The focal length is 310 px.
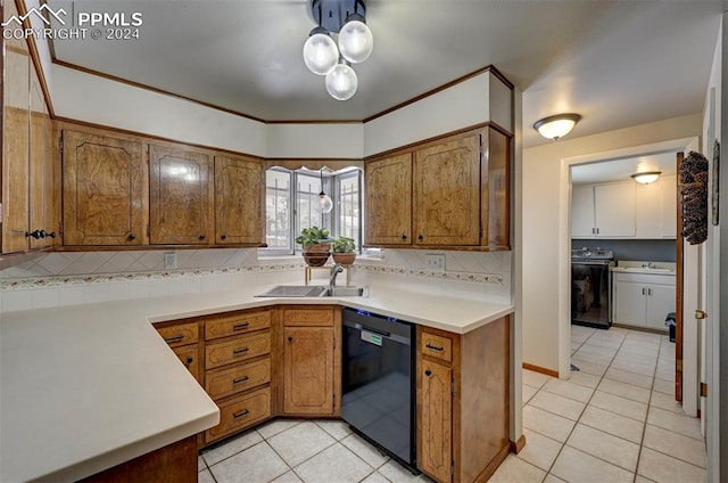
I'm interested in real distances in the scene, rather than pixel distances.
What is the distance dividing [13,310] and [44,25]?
5.24 feet

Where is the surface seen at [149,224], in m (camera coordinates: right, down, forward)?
(-1.46, -0.11, 2.09)

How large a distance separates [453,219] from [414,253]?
730mm

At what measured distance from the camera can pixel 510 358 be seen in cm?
205

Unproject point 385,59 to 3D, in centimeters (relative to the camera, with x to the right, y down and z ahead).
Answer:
(12, -105, 177)

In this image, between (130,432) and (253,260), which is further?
(253,260)

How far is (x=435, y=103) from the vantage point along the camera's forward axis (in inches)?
83.4

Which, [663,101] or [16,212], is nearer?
[16,212]

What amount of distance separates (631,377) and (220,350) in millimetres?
3840

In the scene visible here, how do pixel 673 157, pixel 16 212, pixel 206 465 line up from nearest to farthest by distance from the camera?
pixel 16 212 < pixel 206 465 < pixel 673 157

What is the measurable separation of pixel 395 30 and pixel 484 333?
1.68 meters

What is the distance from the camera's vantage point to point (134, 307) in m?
2.00

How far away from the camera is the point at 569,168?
3043mm

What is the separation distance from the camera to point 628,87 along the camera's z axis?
2.00 metres

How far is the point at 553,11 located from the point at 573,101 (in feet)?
3.49

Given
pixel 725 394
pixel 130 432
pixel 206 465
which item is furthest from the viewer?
pixel 206 465

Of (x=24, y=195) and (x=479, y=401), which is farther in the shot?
(x=479, y=401)

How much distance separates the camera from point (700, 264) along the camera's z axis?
234 centimetres

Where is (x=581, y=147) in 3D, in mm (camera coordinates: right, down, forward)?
(2070, -892, 2924)

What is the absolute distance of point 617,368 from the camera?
10.8 feet

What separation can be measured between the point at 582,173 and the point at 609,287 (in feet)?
5.95

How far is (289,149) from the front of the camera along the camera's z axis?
2723 millimetres

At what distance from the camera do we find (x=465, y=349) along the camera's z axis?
1621mm
